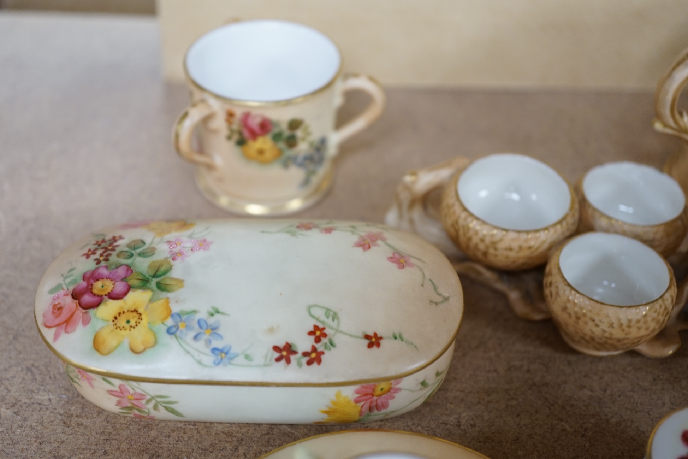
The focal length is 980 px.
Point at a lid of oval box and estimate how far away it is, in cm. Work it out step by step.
Position in the image: (250, 302)
Edges: (34, 302), (460, 302)
Apparent size = 460 − 34 = 426 px
Actual size ≈ 11.5 cm
Depth = focal length × actual size / apparent size = 980 × 11.5 / 426 = 26.5 cm
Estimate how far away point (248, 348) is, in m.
0.26
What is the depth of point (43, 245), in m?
0.33
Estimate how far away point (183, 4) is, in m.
0.38
